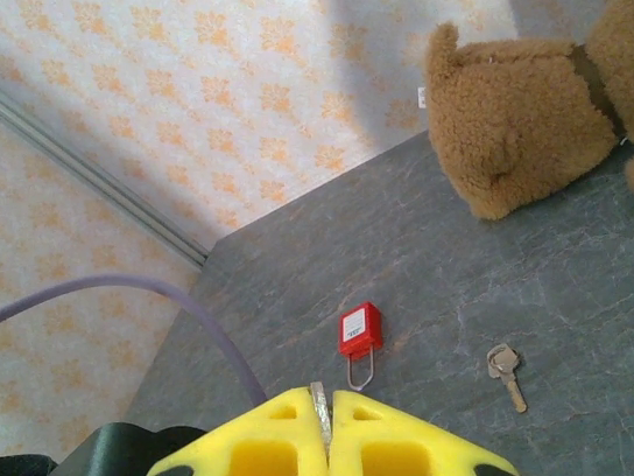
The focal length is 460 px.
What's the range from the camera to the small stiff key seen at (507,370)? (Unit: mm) about 314 mm
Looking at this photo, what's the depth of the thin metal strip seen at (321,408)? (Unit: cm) about 8.2 cm
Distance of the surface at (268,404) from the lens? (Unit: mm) about 83 mm
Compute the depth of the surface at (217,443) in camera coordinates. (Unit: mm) about 70 mm
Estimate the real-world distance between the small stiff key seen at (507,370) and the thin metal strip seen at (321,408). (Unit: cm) about 27.5 cm
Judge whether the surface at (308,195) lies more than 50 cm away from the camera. yes
